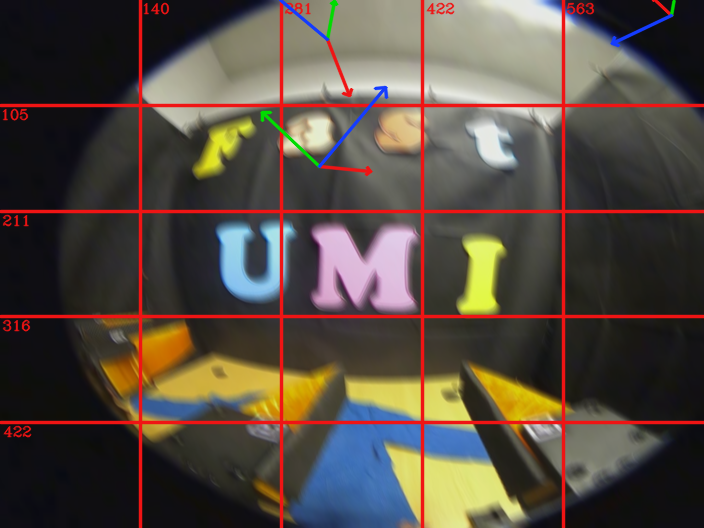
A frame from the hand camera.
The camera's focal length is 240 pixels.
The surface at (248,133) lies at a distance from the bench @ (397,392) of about 139.4 cm.
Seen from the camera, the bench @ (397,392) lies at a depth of 68.4 cm.
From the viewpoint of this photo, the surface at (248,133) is 88.9 cm away.
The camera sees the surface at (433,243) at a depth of 77.2 cm.
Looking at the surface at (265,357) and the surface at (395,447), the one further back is the surface at (265,357).
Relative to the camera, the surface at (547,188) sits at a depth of 66.8 cm.
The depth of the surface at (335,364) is 82.2 cm.
